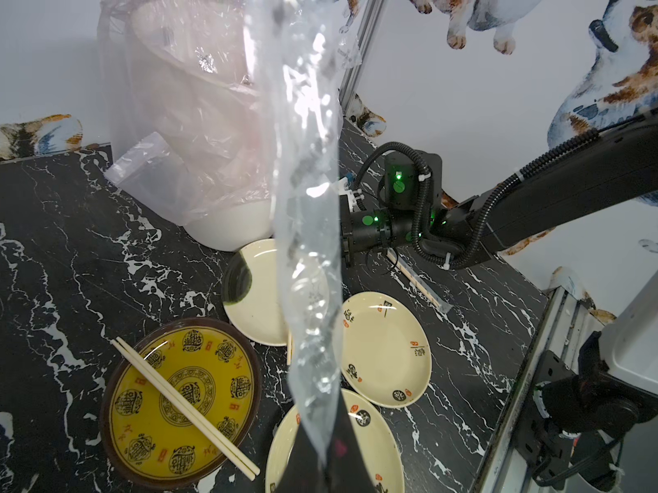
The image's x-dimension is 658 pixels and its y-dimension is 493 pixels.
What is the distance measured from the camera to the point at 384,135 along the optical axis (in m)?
0.801

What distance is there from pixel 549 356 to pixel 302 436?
1.908 ft

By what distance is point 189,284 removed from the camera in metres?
0.373

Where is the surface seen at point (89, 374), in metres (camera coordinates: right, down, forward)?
(-0.249, 0.125, 0.287)

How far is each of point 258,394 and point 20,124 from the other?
512mm

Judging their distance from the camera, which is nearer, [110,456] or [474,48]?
[110,456]

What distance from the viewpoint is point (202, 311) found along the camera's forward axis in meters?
0.358

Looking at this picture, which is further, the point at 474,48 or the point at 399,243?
the point at 474,48

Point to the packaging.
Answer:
(307, 213)

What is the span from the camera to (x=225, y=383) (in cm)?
31.6

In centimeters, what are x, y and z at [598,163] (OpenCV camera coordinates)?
(21.3, -6.2, 21.9)

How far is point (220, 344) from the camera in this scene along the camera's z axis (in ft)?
1.100

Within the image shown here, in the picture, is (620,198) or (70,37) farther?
(70,37)

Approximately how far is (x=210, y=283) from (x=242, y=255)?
0.056 metres

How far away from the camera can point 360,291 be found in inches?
17.76

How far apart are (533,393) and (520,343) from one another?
8.7cm

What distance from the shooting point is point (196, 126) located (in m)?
0.241

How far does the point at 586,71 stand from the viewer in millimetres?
480
